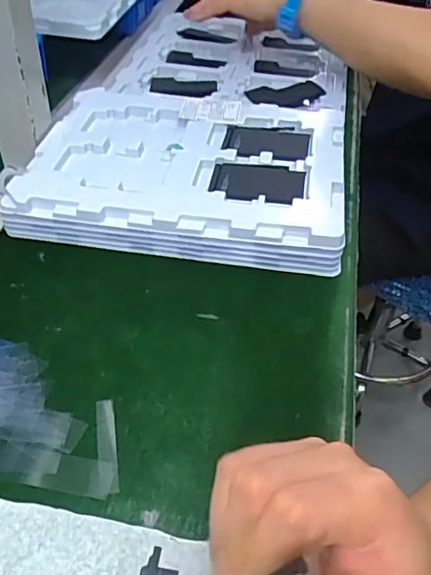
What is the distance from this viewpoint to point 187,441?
0.32 m

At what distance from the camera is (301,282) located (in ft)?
1.42

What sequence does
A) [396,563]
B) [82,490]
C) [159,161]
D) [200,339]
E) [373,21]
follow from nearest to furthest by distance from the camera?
[396,563]
[82,490]
[200,339]
[159,161]
[373,21]

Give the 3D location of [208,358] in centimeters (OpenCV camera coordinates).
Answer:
(-0.5, 4.8, 36.9)

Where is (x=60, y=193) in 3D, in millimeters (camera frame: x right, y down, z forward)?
(-126, -76, 448)

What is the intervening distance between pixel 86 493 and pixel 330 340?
0.19 m

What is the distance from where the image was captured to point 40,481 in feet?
0.98

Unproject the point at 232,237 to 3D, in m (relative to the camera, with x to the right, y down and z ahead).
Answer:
(0.013, -0.038, 0.426)

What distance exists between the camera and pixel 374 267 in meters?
0.95

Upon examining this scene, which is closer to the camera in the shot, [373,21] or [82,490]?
[82,490]

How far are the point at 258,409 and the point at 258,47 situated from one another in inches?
21.73

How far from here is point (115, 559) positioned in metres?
0.27

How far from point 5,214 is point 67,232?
0.166 feet

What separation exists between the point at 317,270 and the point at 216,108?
0.22m

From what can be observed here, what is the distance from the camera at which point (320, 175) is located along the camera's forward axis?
0.48 meters

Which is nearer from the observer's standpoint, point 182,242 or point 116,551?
point 116,551

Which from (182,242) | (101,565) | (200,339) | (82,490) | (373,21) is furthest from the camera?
(373,21)

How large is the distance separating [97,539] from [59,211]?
25.8cm

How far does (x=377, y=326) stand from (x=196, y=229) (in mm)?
890

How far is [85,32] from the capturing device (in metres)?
0.61

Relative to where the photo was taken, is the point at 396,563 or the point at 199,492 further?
the point at 199,492

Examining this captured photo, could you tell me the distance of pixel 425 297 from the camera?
0.94 m

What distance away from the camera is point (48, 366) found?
35.9 cm
